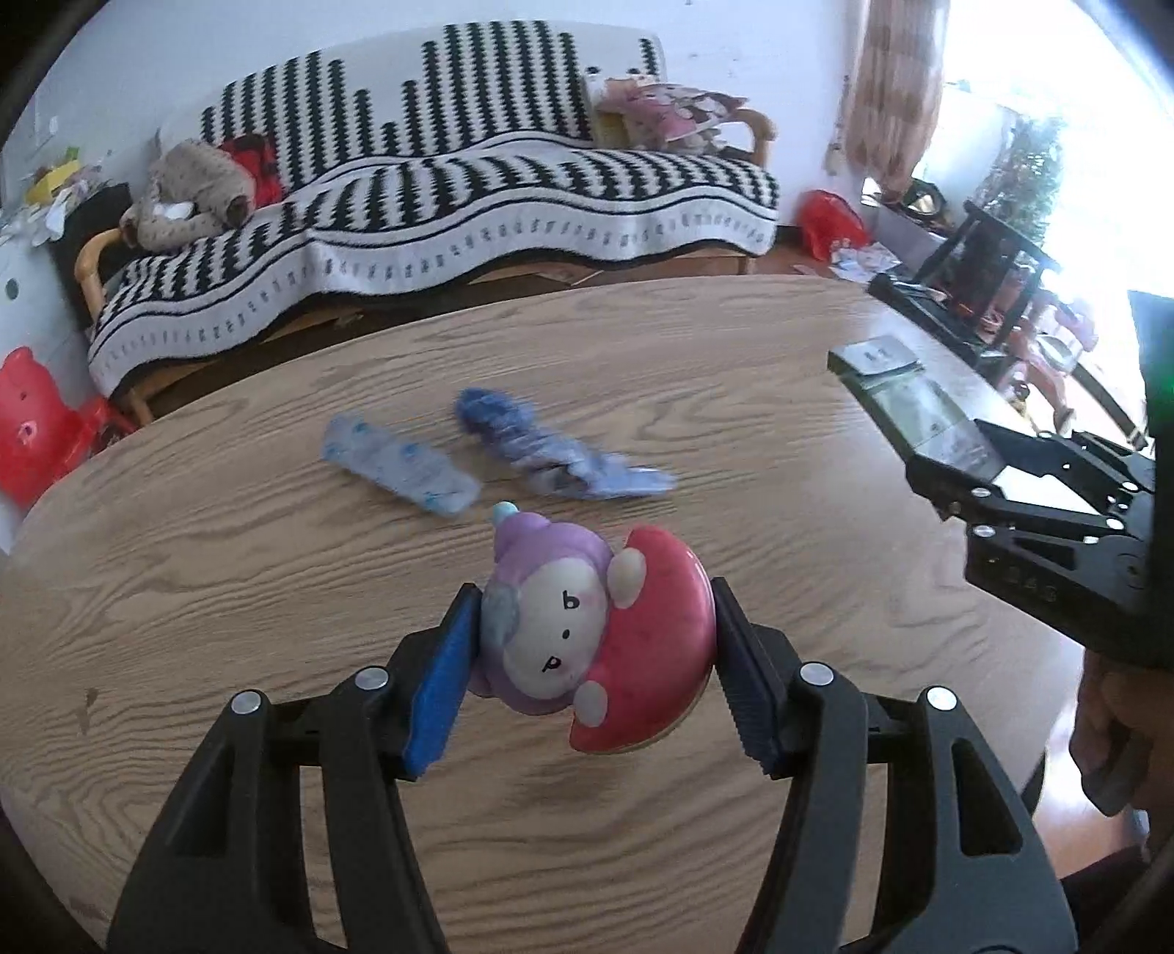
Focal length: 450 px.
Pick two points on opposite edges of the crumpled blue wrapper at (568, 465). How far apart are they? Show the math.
Real size ≈ 11.6 cm
Endpoints: (455, 408), (633, 498)
Size in pixels = √((633 − 455)² + (498 − 408)²) = 199 px
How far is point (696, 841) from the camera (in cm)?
13.5
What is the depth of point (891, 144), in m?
1.38
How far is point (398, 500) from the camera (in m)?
0.25
